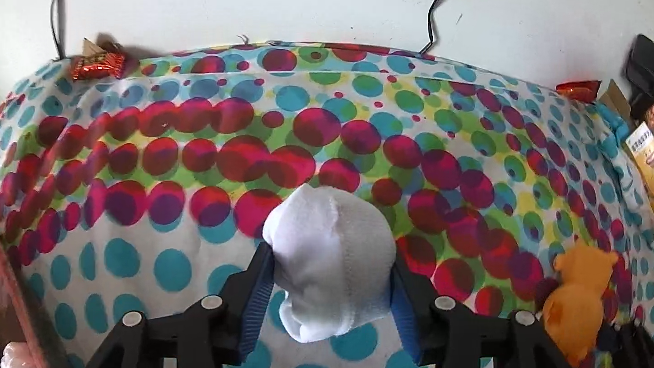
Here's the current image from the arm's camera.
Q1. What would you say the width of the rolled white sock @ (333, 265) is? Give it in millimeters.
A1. 47mm.

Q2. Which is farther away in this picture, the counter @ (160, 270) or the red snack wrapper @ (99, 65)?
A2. The red snack wrapper.

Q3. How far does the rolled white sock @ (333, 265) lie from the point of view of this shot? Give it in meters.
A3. 0.093m.

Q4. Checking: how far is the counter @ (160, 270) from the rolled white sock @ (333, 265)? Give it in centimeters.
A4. 10.4cm.

